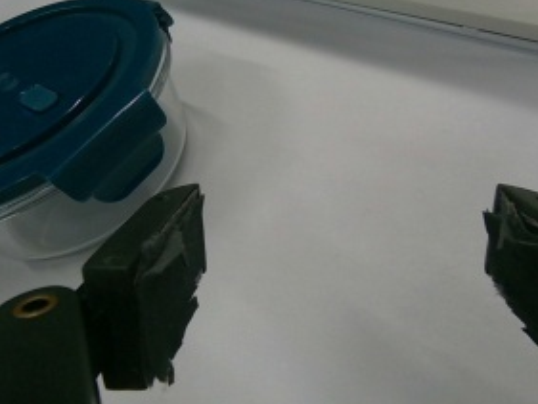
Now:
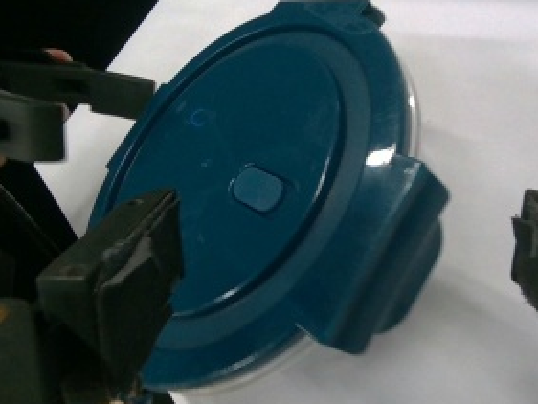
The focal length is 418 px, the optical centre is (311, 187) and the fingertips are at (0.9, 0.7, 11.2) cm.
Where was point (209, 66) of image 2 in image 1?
[34, 22]
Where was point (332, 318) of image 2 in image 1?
[59, 164]
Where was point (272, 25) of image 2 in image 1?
[92, 5]
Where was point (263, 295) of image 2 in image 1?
[17, 160]
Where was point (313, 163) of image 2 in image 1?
[82, 87]
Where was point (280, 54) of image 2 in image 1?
[89, 23]
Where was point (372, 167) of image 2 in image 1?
[118, 93]
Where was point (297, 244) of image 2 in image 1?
[53, 132]
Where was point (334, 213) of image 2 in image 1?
[83, 116]
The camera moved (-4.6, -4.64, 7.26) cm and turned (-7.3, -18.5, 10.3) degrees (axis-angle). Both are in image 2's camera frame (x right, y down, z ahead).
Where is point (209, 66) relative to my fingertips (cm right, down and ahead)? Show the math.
Same point in image 1: (34, 22)
Lens distortion: too large to triangulate
Estimated depth: about 18.4 cm
Right of the camera = (x - centre x) * depth / focal length = (209 - 311) * 18.4 / 418 = -4.5 cm
Down from the camera = (y - centre y) * depth / focal length = (66 - 187) * 18.4 / 418 = -5.3 cm
Offset = (right, down, depth) - fingertips = (-4.5, -5.3, 18.4) - (0.9, 0.7, 11.2) = (-5.4, -6.0, 7.2) cm
Is that point where the fingertips would close? no
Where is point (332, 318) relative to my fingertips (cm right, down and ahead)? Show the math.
Same point in image 1: (59, 164)
Lens distortion: small
With the camera's turn undone = (59, 164) rotated by (7.3, 18.5, -10.3) degrees = (211, 145)
Disparity in y = 145 - 318 = -173 px
Pixels from centre = 145 - 187 = -42 px
Depth = (focal length * move down - pixels from centre * move ahead) / disparity = (418 * (-4.64) - (-42) * 7.26) / (-173) = (-1939.52 - (-304.92)) / (-173) = -1634.6 / (-173) = 9.4 cm
Right of the camera = (x - centre x) * depth / focal length = (332 - 311) * 9.4 / 418 = 0.5 cm
Down from the camera = (y - centre y) * depth / focal length = (318 - 187) * 9.4 / 418 = 2.9 cm
Offset = (right, down, depth) - fingertips = (0.5, 2.9, 9.4) - (0.9, 0.7, 11.2) = (-0.4, 2.2, -1.8) cm
Is that point where the fingertips would close? maybe
